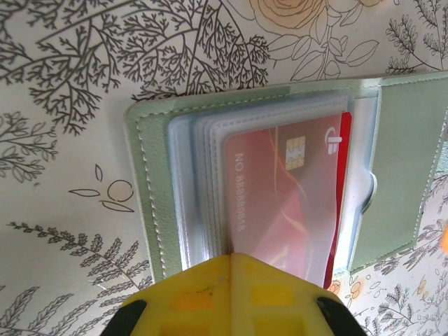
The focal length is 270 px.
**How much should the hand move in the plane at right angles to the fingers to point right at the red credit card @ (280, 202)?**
right by 0.7 inches; up by 0.7 inches

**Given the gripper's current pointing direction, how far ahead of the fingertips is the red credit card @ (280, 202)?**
0.5 inches

